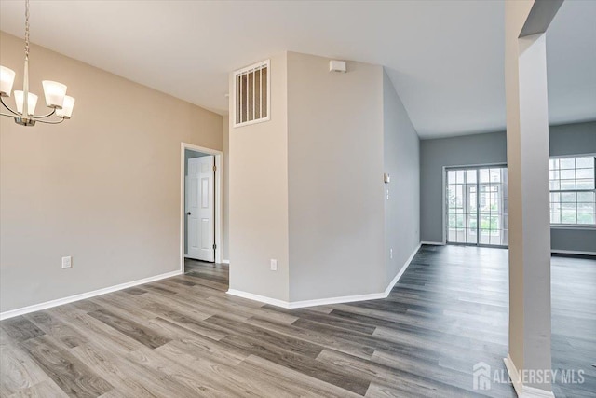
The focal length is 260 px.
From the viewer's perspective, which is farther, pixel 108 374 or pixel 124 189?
pixel 124 189

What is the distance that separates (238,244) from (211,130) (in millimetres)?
2553

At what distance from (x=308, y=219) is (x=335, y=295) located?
36.7 inches

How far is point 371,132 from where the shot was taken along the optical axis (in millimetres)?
3096

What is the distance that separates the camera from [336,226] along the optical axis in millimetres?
3018

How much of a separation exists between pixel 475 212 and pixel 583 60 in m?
4.19

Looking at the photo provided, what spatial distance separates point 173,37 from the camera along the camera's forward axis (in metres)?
2.64

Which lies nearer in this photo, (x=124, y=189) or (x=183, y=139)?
(x=124, y=189)

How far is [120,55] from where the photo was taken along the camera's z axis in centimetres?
299

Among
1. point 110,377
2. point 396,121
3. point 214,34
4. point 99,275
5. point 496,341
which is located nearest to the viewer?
point 110,377

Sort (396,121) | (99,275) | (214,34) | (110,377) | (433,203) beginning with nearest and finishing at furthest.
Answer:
(110,377), (214,34), (99,275), (396,121), (433,203)

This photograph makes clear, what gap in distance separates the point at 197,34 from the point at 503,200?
23.4 ft

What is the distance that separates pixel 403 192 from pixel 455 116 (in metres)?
2.21

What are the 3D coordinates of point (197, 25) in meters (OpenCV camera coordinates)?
(-0.94, -1.63, 2.46)

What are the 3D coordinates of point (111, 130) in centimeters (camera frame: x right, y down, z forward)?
(-244, -89, 342)

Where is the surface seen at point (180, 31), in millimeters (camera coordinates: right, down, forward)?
(-1142, -1624, 2541)

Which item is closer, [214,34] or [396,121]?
[214,34]

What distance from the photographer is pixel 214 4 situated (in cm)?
219

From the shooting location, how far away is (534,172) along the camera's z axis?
58.4 inches

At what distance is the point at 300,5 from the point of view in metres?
2.18

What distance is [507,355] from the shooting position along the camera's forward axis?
1866mm

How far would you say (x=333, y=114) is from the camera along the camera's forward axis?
302 centimetres

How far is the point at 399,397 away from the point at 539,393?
75 cm
